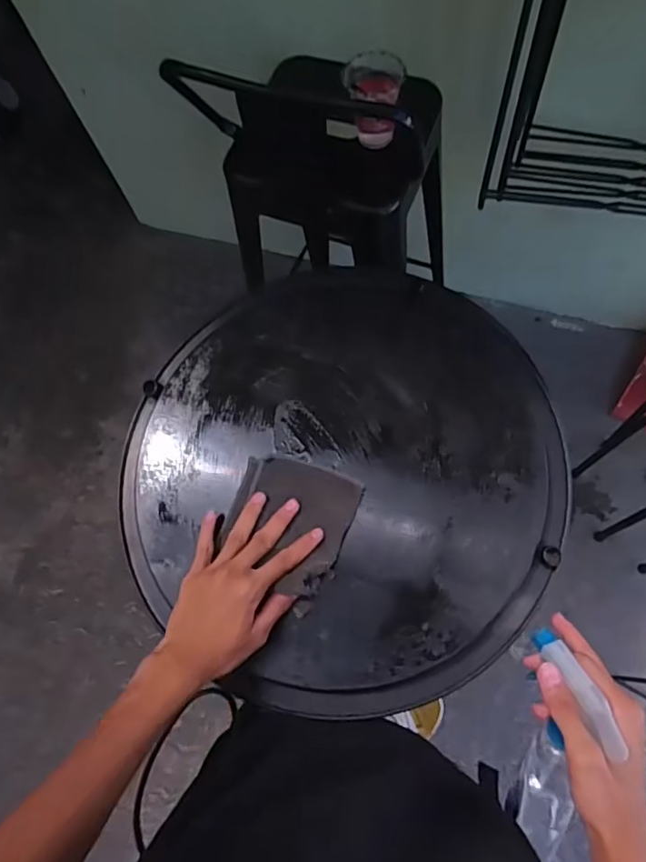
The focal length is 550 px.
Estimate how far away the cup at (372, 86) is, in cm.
84.0
